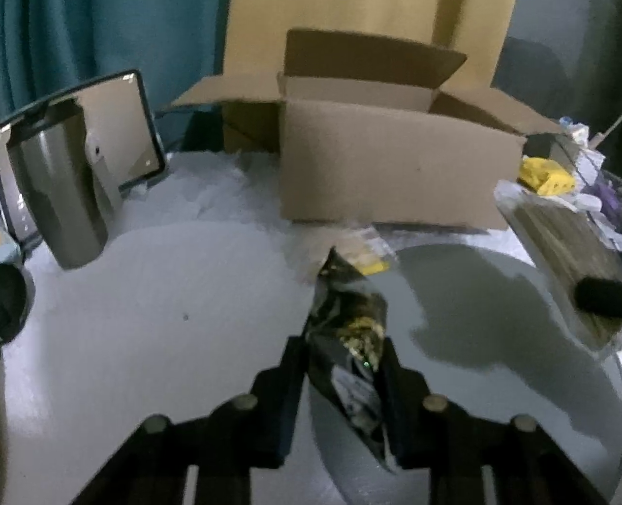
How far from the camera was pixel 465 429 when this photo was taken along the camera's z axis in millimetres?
57

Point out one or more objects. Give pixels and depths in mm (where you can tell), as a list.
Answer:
- open cardboard box (388, 170): 272 mm
- tablet (133, 120): 334 mm
- white table (167, 308): 217 mm
- metal cup (61, 190)

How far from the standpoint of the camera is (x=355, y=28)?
1.187ft

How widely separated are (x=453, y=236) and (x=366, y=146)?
0.486ft

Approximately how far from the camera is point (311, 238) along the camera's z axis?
0.26 m

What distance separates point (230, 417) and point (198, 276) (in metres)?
0.20

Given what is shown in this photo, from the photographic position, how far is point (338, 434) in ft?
0.51

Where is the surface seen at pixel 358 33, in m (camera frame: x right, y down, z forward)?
(0.054, -0.286, 0.313)

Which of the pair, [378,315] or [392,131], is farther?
[392,131]

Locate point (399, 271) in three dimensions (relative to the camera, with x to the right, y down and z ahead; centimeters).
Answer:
(8.0, 1.7, 26.6)

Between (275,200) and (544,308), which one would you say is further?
(275,200)

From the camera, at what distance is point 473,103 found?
1.178 ft

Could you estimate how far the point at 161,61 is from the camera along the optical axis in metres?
0.34

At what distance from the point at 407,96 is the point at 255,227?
0.35 meters

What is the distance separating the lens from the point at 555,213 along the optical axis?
15.4 cm

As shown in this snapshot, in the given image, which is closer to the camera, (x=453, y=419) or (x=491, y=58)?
(x=453, y=419)

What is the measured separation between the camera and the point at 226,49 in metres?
0.36

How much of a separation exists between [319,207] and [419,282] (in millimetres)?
117
